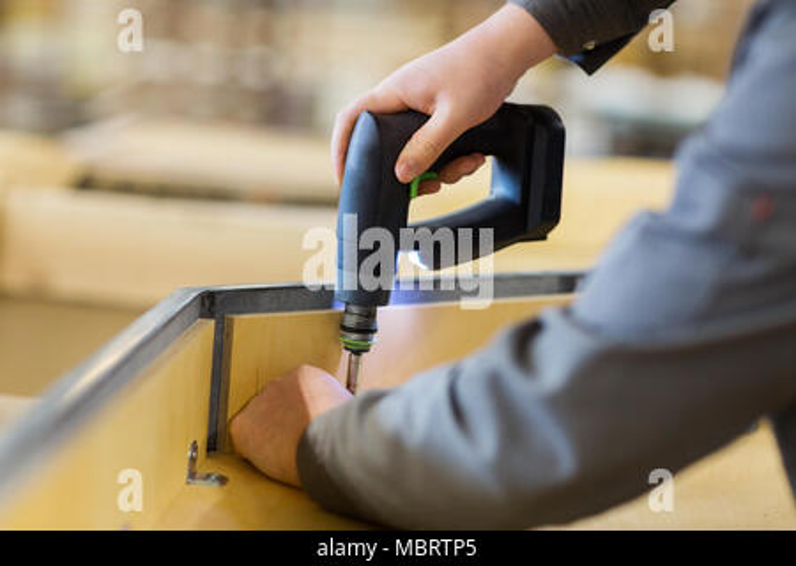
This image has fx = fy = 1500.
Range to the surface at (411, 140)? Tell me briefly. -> The surface at (411, 140) sits 107.6cm from the camera.
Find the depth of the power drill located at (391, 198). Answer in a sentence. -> From the lens, the power drill located at (391, 198) is about 108.0cm away.
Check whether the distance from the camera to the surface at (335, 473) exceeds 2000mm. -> No
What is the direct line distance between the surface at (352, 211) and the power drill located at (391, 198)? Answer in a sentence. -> Measured point to point, the surface at (352, 211) and the power drill located at (391, 198) are 3.0cm apart.
